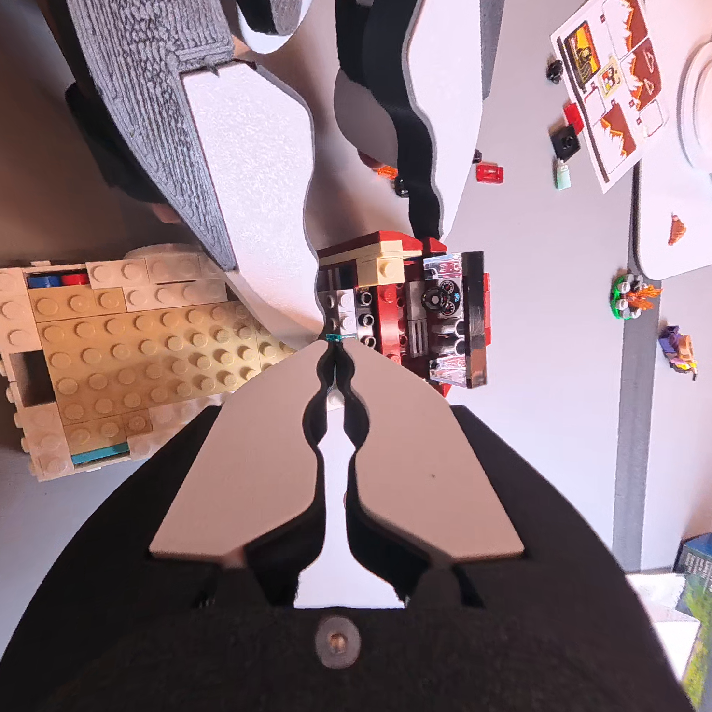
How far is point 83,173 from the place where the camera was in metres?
0.128

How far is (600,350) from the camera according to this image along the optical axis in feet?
0.945

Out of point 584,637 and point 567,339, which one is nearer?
point 584,637

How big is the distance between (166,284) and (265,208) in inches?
2.12

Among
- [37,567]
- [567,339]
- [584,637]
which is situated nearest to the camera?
[584,637]

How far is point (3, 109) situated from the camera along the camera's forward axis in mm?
116

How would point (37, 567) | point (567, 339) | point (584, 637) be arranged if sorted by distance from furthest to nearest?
point (567, 339) → point (37, 567) → point (584, 637)

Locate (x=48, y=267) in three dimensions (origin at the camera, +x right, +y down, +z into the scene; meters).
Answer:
(-0.091, -0.026, 0.111)

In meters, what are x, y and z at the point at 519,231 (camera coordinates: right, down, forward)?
(0.093, -0.071, 0.233)

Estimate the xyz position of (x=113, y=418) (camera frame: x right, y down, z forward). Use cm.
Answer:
(-8.0, 2.1, 12.2)

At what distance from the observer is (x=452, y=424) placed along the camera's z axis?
0.091 m

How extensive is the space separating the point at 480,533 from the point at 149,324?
11.3cm

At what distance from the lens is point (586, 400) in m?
0.288

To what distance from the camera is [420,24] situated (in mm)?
96

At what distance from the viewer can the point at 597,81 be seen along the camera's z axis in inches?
9.83

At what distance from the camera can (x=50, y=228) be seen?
12.5 centimetres

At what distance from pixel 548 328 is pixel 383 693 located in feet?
0.821

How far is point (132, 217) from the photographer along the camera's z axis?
136 mm

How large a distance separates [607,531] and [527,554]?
0.334m

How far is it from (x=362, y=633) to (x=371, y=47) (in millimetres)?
128

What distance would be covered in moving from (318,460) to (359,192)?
139 millimetres
